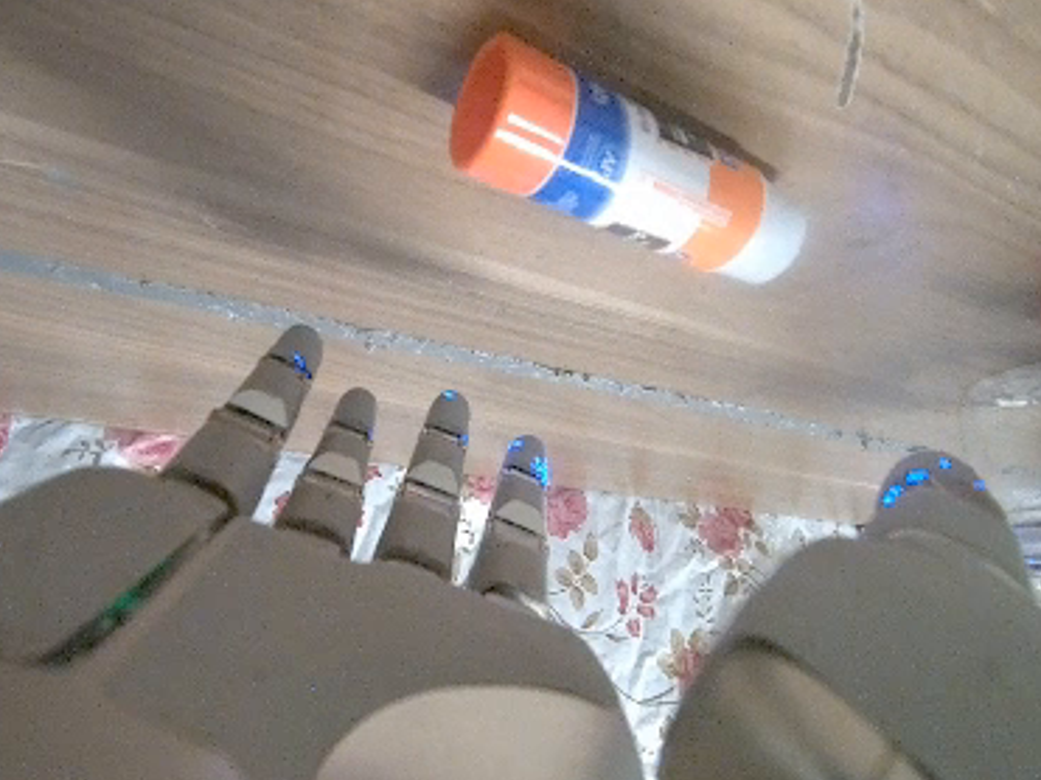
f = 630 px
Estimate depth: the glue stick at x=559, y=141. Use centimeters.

12.9 cm

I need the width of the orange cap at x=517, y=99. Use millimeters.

25 mm

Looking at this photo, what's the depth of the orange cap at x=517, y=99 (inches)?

4.8 in

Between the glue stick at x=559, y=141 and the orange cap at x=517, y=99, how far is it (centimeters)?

1.2 cm

